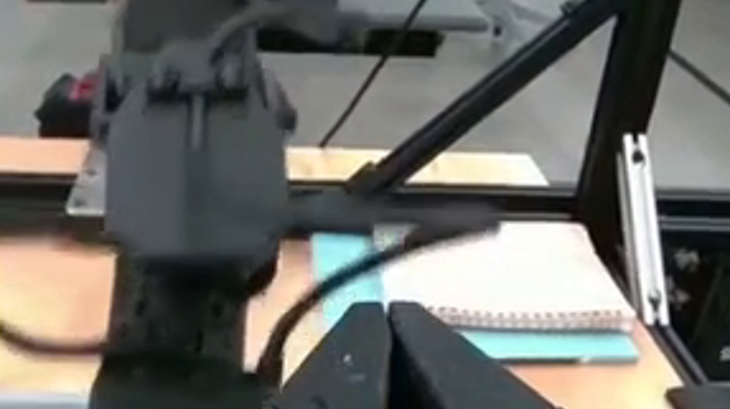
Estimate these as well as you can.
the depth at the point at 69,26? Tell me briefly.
The point at 69,26 appears at a camera distance of 345 cm.
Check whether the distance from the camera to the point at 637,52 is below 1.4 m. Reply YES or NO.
YES
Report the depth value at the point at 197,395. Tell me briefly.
Relative to the camera, the point at 197,395 sits at a depth of 32 cm.
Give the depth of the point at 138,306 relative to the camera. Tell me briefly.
The estimated depth of the point at 138,306 from the camera is 33 cm.
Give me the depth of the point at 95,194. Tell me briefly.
From the viewpoint of this photo, the point at 95,194 is 67 cm away.
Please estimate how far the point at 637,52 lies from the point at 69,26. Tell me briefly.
The point at 637,52 and the point at 69,26 sit about 323 cm from each other.
